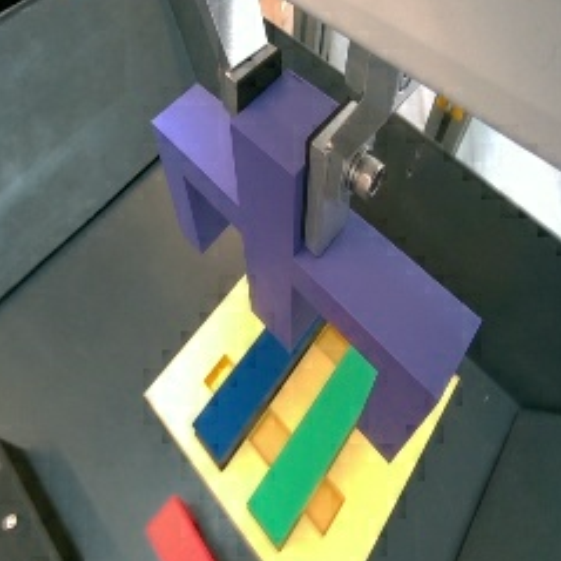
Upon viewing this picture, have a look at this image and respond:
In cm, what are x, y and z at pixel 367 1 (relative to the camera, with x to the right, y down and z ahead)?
(1.7, -4.0, 7.0)

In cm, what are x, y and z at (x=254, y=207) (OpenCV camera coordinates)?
(-1.0, -2.2, 14.6)

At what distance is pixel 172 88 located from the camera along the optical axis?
55.6 cm

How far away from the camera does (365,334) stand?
0.447ft

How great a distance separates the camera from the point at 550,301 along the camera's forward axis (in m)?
0.348

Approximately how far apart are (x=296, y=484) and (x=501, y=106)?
0.298 m

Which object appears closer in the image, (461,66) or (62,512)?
(461,66)

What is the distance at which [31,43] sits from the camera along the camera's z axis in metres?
0.451

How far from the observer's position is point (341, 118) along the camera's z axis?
11.8 cm

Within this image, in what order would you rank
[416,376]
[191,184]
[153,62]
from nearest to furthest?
[416,376] → [191,184] → [153,62]

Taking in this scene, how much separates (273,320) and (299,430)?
0.552ft

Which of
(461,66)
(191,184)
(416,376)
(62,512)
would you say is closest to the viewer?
(461,66)

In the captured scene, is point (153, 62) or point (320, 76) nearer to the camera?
point (320, 76)

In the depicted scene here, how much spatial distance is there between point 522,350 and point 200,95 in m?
0.384

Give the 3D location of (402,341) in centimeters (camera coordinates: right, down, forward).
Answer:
(4.3, 1.6, 13.2)

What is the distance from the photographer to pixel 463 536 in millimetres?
380

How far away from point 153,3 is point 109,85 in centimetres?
11.7

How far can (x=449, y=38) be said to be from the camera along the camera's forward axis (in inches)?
2.49

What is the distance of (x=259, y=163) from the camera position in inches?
5.06

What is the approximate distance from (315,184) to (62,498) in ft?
1.314

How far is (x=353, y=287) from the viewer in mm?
141

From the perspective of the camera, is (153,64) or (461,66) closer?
(461,66)

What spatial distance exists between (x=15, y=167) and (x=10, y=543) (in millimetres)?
325
